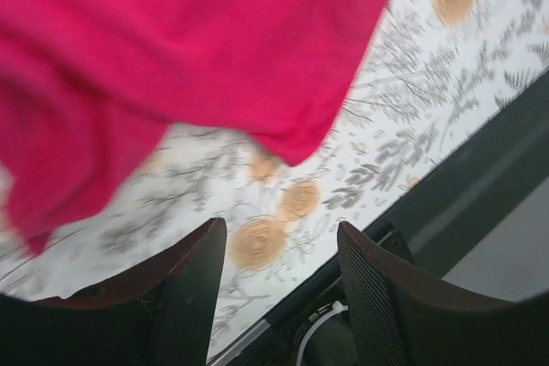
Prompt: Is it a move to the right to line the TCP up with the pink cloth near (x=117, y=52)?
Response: no

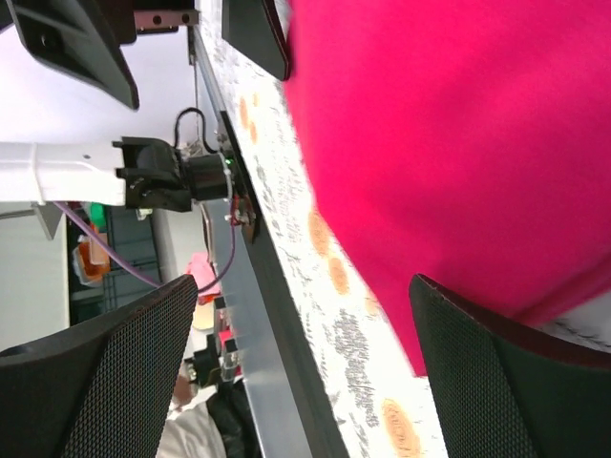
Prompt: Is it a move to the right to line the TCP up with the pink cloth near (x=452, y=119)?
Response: yes

